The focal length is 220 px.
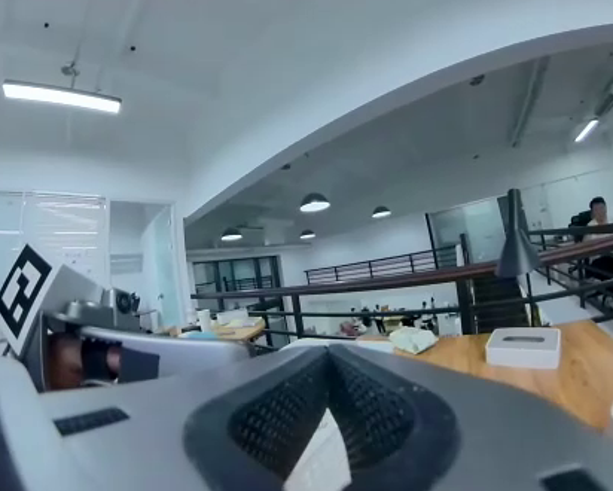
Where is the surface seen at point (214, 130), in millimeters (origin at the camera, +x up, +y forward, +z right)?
(1523, 2703, -1249)

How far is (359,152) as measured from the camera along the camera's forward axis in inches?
182.96

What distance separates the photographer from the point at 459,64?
2.929 feet

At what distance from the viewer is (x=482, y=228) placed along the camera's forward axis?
5594mm

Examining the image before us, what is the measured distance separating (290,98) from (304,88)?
166 millimetres

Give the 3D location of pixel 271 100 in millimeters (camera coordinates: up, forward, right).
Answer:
(1417, 1953, -367)

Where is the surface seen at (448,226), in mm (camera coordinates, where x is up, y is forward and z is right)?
(567, 6330, 4538)

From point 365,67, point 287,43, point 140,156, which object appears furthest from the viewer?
point 140,156

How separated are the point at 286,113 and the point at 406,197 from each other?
18.236 feet

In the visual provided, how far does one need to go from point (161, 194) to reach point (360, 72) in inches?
119.75

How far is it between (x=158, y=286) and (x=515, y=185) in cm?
853.3

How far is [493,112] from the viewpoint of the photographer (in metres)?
3.18

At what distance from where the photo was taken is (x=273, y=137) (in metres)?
1.92

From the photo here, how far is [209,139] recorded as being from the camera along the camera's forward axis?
110.90 inches

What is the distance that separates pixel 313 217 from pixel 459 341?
7.28m

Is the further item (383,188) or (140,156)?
(383,188)

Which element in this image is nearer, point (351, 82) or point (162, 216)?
point (351, 82)

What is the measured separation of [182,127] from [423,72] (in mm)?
3545

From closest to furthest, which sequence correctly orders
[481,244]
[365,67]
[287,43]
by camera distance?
1. [365,67]
2. [287,43]
3. [481,244]

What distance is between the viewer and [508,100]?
275.8 cm

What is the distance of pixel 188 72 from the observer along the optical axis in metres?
2.22

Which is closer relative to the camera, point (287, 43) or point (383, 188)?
point (287, 43)

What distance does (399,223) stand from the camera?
6.76 m
